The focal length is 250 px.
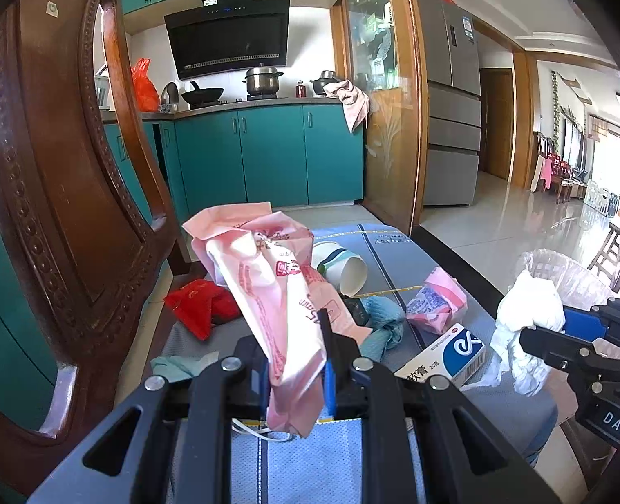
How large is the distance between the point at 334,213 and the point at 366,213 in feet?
0.747

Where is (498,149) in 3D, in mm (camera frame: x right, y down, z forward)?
(3368, -1794, 3230)

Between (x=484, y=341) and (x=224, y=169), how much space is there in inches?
63.63

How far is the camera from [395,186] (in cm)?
137.8

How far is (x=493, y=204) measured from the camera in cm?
205.7

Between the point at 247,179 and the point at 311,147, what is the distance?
0.478 meters

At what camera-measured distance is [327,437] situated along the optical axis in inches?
6.19

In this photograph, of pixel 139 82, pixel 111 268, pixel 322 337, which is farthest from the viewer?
pixel 139 82

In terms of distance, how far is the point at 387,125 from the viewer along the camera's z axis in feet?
4.321

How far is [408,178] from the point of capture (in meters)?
1.224

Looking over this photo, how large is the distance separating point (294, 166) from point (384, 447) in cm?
167.9

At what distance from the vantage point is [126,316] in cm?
17.4

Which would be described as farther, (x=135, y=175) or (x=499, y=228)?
(x=499, y=228)

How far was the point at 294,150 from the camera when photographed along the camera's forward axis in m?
1.547

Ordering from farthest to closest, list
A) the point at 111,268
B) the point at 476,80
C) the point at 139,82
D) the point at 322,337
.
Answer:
the point at 476,80, the point at 139,82, the point at 111,268, the point at 322,337

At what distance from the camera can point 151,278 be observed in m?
0.240

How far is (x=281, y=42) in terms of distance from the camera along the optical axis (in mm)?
1418

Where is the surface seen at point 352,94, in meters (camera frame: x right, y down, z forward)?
(0.290, -1.022, 1.391)

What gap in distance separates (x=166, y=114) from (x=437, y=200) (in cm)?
197.9

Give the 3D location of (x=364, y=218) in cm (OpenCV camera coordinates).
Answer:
(36.4, -22.2, 163.1)

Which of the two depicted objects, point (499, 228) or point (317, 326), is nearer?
point (317, 326)

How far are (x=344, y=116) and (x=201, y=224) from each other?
165.8cm

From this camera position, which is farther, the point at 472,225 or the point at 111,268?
the point at 472,225
